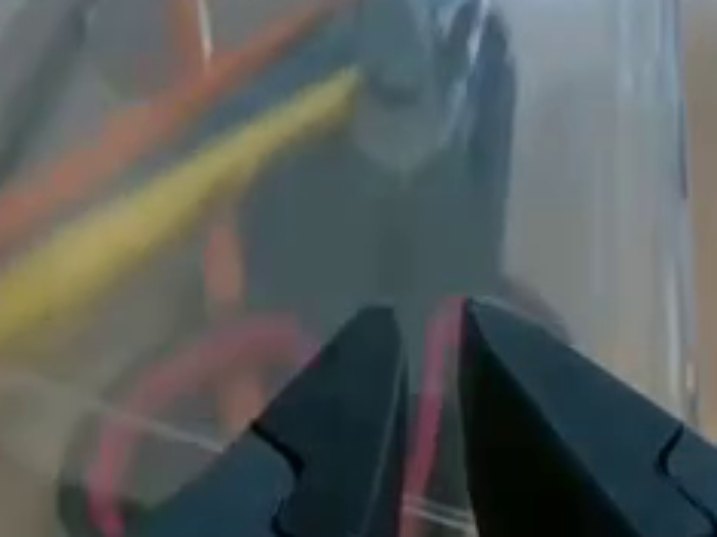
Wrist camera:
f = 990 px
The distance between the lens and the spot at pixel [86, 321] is 0.165m.
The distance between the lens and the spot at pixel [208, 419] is 0.167m.
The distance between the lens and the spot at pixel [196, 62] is 0.209m.
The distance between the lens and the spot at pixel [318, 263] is 0.193m.
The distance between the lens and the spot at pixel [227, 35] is 0.219m.
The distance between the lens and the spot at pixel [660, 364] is 0.222m.
